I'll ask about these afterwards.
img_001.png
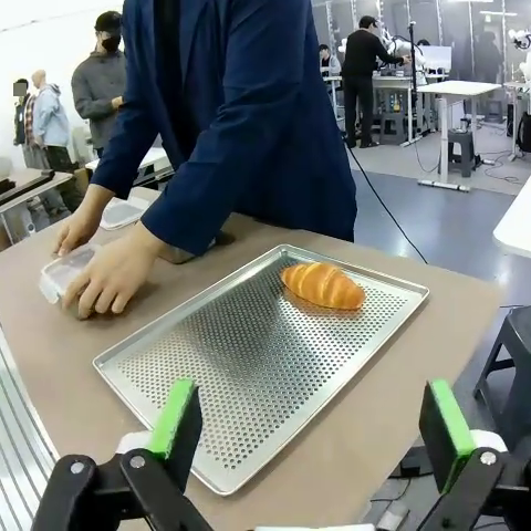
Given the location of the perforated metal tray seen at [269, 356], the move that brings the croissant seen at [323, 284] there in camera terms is 7.2 cm left, 9.1 cm down and 6.3 cm back.
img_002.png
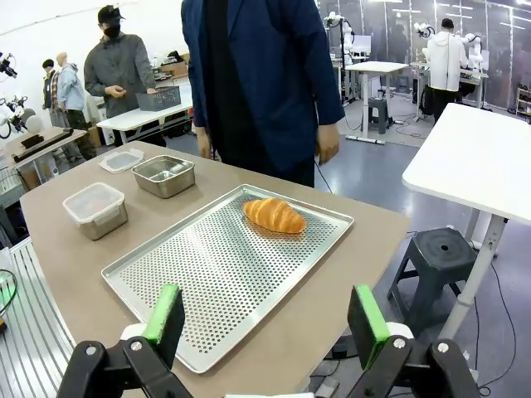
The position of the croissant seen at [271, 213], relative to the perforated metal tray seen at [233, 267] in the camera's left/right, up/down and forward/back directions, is 6.7 cm right, 9.2 cm up and 6.1 cm forward.
